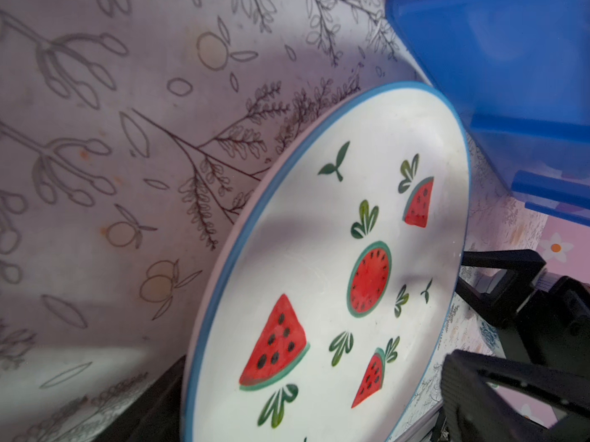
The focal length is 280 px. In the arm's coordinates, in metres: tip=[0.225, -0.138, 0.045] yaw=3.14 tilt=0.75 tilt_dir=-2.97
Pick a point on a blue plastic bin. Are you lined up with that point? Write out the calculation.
Blue plastic bin: at (574, 45)
Going straight down, the gripper lands at: (275, 329)
Offset right in the image ≈ 0.081 m
Offset up in the image ≈ 0.095 m
Image right, in the arm's axes = (cos(yaw), sin(yaw)) = (cos(3.14), sin(3.14)) = (-1.000, 0.002)
Image up, in the arm's axes = (-sin(yaw), cos(yaw)) = (-0.002, -1.000)
Move = offset right × image right + offset up × image up = 0.081 × (-1.000, 0.002) + 0.095 × (-0.002, -1.000) = (-0.081, -0.095) m
Target = tip + move = (0.225, -0.138) + (-0.081, -0.095) = (0.144, -0.233) m
Length of the move = √((-0.081)² + (-0.095)²) = 0.125 m
Lined up (within 0.02 m)? 0.125 ≥ 0.02, so no
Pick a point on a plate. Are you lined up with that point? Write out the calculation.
Plate: at (324, 307)
Going straight down, the gripper lands at: (275, 329)
Offset right in the image ≈ 0.028 m
Offset up in the image ≈ -0.007 m, after correcting for the viewing angle (in raw pixels, the point is above the landing spot)
Image right, in the arm's axes = (cos(yaw), sin(yaw)) = (cos(3.14), sin(3.14)) = (-1.000, 0.002)
Image up, in the arm's axes = (-sin(yaw), cos(yaw)) = (-0.002, -1.000)
Move = offset right × image right + offset up × image up = 0.028 × (-1.000, 0.002) + (-0.007) × (-0.002, -1.000) = (-0.028, 0.007) m
Target = tip + move = (0.225, -0.138) + (-0.028, 0.007) = (0.197, -0.131) m
Length of the move = √((-0.028)² + 0.007²) = 0.029 m
Lined up (within 0.02 m)? 0.029 ≥ 0.02, so no
